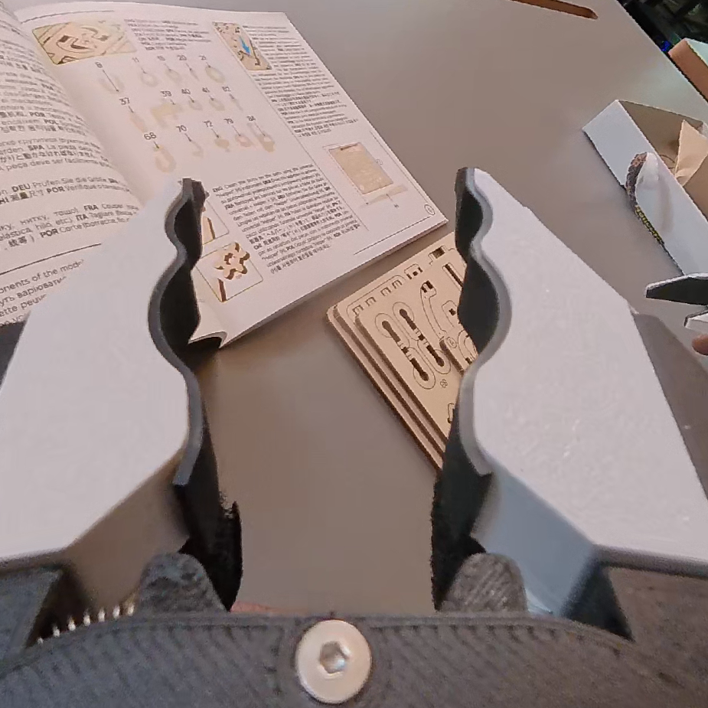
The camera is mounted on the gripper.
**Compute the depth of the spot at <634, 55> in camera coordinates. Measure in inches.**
27.3

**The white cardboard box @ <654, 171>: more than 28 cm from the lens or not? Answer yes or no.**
Yes.

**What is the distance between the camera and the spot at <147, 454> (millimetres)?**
74

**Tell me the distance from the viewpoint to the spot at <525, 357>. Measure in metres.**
0.087

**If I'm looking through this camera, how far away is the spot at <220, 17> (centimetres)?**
26.4

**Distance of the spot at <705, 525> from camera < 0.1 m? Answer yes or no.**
Yes.

